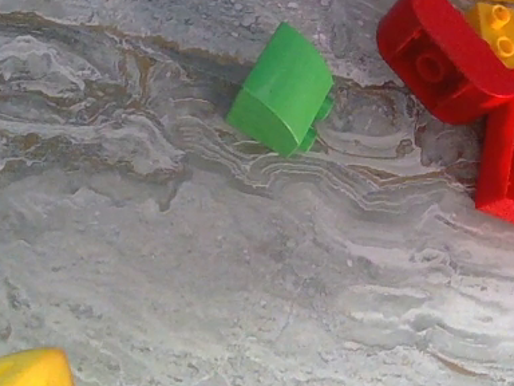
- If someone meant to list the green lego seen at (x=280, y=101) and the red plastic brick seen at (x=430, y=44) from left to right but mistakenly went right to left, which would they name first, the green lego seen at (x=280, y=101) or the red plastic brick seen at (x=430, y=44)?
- The red plastic brick
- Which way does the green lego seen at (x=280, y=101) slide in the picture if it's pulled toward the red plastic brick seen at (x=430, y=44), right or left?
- Right
